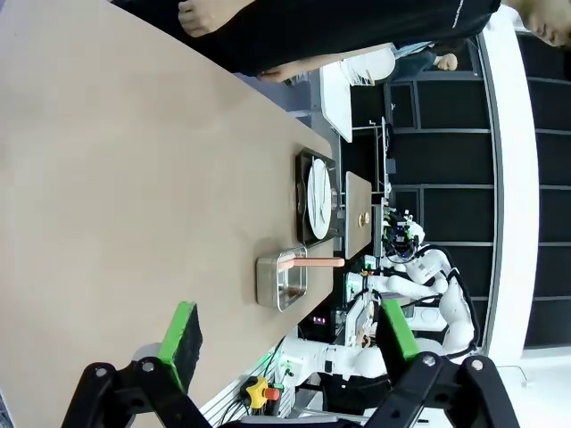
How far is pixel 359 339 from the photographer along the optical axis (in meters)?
2.429

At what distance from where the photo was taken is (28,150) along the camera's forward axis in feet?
0.767

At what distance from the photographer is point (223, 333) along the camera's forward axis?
0.546 metres

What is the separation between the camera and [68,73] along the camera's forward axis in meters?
0.264

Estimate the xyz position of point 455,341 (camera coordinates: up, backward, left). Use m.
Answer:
(-0.420, -0.953, -0.586)

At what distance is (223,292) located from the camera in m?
0.554

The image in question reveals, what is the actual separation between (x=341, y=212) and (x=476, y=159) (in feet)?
10.361

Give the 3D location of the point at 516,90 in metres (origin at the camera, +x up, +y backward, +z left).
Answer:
(1.797, -3.458, -3.233)

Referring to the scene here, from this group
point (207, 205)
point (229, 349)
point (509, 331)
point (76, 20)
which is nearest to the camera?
point (76, 20)

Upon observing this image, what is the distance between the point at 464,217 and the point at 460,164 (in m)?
0.753

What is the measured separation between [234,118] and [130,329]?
1.338 ft

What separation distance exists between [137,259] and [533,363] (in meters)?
5.049

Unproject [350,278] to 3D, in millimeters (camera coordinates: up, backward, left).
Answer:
(-413, -2183, -450)

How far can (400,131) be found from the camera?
14.724 ft

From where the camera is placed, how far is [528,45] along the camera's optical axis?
11.052 ft

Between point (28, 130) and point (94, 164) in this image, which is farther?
point (94, 164)

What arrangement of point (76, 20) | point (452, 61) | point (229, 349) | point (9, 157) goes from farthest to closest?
point (452, 61), point (229, 349), point (76, 20), point (9, 157)

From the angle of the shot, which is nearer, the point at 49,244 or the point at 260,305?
the point at 49,244

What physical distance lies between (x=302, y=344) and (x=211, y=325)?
0.708 m

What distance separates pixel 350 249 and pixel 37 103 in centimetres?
205.4

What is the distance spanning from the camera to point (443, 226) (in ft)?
13.976

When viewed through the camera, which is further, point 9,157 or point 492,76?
point 492,76

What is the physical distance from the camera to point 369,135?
466.0 centimetres
